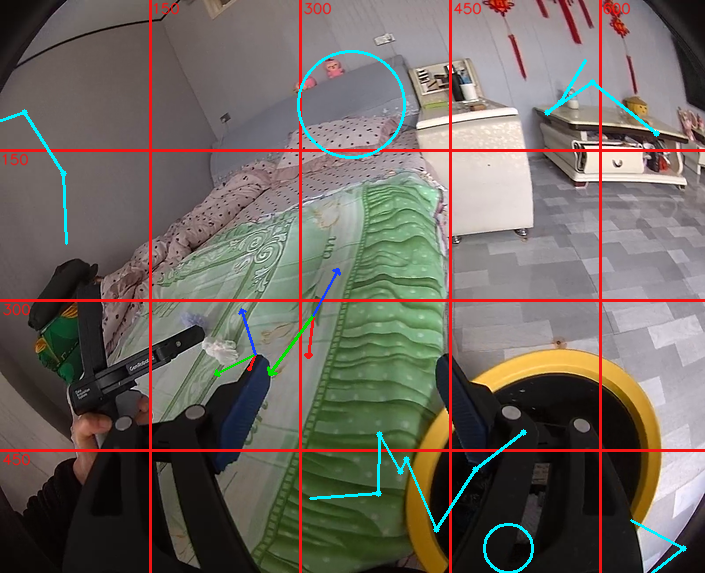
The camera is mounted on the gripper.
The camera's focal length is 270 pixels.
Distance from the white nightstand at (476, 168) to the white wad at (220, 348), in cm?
Around 109 centimeters.

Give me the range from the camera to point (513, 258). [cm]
Approximately 103 centimeters.

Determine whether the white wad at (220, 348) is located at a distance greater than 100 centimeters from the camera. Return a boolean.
False

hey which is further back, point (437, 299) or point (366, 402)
Point (437, 299) is more distant.

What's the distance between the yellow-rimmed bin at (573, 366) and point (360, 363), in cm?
I'd say 24 centimeters.

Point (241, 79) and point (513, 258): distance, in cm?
I'd say 265 centimeters.

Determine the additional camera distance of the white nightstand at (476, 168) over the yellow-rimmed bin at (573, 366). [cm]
It's 76 centimeters farther away.

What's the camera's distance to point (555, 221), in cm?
Looks like 108 centimeters.

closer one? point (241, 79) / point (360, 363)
Point (360, 363) is nearer the lens.

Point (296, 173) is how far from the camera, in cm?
158 centimeters, roughly.

